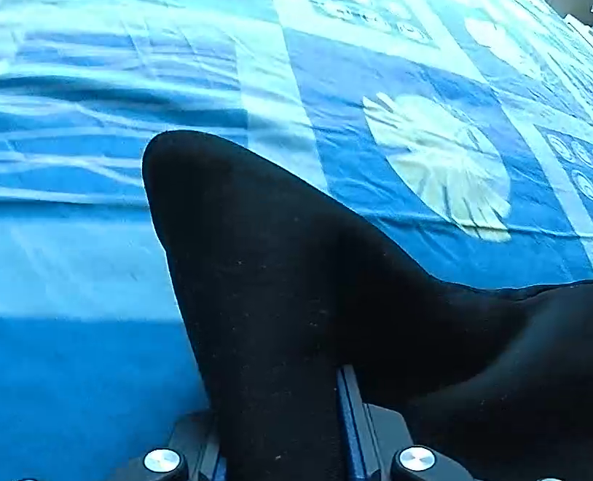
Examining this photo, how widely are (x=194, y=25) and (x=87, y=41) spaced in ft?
0.26

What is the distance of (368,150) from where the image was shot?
25.8 centimetres

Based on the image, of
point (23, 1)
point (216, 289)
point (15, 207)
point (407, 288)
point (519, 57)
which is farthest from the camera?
point (519, 57)

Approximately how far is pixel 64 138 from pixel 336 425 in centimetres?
18.0

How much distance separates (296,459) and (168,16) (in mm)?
300

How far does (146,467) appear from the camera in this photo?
0.07 metres

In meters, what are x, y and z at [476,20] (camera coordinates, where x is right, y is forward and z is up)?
(0.252, 0.536, 0.311)

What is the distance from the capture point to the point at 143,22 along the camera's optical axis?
26.9cm

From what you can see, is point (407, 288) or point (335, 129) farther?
point (335, 129)

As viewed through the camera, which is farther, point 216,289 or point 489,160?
point 489,160

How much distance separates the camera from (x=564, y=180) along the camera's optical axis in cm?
34.5

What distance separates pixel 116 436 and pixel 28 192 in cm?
11.0

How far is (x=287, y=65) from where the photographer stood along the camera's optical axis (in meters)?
0.29

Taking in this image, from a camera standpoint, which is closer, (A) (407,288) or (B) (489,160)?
(A) (407,288)

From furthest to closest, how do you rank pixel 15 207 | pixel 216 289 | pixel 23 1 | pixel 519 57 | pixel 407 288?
pixel 519 57 → pixel 23 1 → pixel 15 207 → pixel 407 288 → pixel 216 289

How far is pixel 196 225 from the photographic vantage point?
4.42 inches

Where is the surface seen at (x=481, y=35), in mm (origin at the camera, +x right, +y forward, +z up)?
(239, 500, 268)

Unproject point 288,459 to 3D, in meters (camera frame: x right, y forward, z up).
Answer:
(-0.002, 0.083, -0.045)

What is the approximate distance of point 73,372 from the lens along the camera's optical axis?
135 millimetres

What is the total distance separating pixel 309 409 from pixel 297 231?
4.4 cm

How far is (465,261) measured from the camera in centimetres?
23.4

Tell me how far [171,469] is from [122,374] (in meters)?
0.08

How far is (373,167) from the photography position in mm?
249
